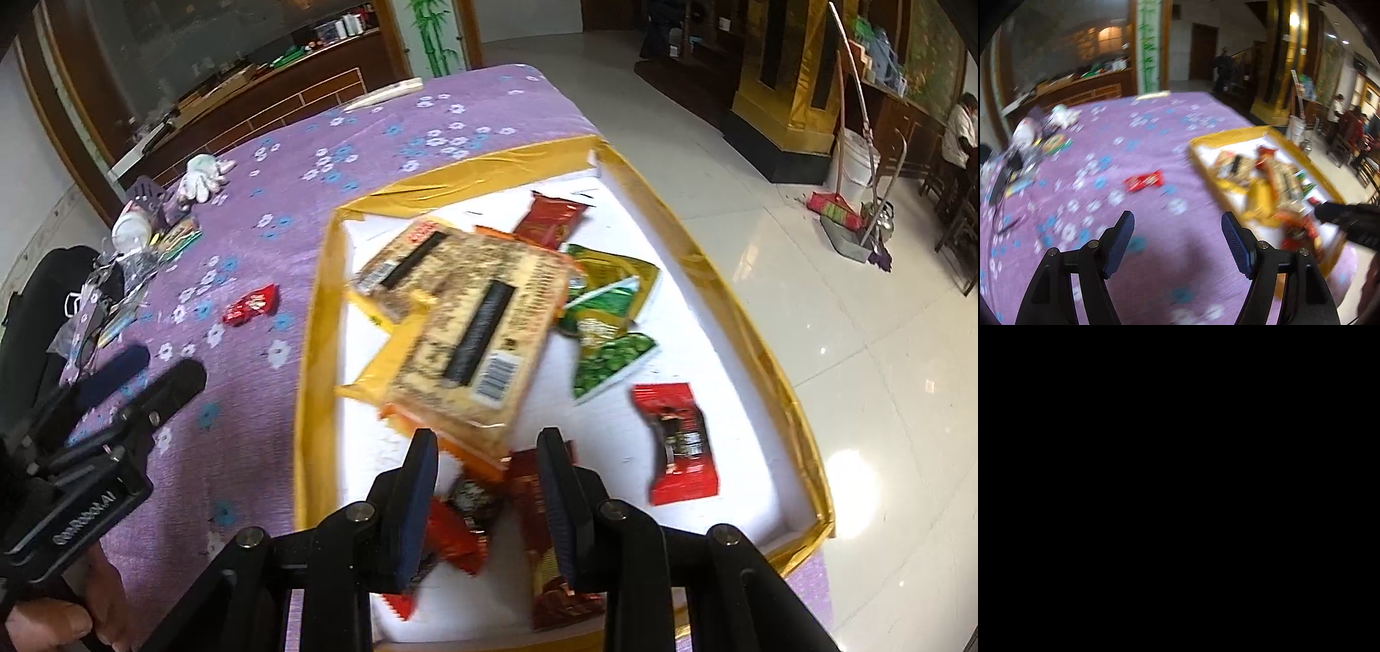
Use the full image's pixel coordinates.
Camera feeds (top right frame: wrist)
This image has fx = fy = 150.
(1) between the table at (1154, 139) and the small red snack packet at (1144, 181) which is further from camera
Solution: table
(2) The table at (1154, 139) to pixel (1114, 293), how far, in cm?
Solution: 31.4
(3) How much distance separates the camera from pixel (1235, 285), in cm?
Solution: 13.9
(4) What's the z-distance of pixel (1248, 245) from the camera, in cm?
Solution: 7.0
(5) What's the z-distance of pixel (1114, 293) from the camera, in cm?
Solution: 12.7
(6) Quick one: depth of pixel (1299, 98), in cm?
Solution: 134.0
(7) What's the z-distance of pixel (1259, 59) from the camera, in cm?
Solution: 220.3
